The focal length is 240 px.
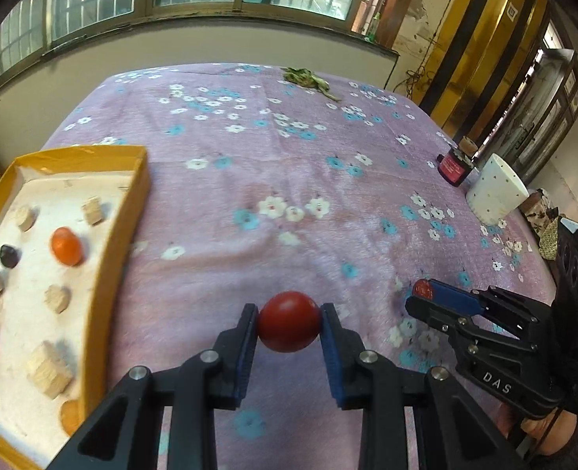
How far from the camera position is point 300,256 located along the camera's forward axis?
0.210 meters

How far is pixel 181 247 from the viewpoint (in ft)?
0.627

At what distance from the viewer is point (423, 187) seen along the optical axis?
0.330 metres

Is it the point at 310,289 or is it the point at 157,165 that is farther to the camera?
the point at 157,165

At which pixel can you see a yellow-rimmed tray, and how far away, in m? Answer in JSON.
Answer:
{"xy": [134, 197], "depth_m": 0.180}

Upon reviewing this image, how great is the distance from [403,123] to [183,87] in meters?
0.475

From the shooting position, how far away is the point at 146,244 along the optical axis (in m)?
0.185

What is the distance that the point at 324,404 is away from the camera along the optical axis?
142 mm

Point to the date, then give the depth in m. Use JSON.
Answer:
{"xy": [423, 289], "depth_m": 0.170}

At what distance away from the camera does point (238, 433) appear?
0.118 meters

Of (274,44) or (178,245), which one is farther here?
(274,44)

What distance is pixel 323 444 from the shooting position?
0.402ft

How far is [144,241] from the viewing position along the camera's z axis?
186 millimetres

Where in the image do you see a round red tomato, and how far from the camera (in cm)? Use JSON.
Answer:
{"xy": [289, 321], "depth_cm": 10.1}

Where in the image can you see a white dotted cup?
(496, 191)

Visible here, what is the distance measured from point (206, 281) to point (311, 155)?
8.18 inches

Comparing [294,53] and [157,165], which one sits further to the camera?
[294,53]

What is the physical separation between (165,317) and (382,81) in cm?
155.8

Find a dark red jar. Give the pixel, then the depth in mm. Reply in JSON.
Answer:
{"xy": [455, 167], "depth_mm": 347}

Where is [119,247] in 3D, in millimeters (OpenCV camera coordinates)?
(-133, 8, 156)

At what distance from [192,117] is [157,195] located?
166 mm

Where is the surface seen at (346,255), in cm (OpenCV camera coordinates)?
(5.3, 1.9, 22.0)
